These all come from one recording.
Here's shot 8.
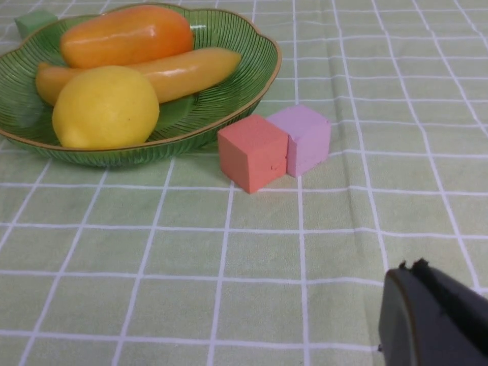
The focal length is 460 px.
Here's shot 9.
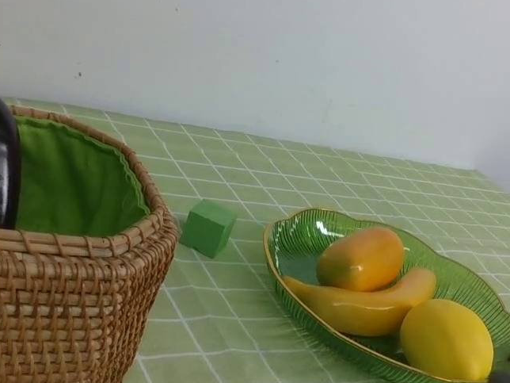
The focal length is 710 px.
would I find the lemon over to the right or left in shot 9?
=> right
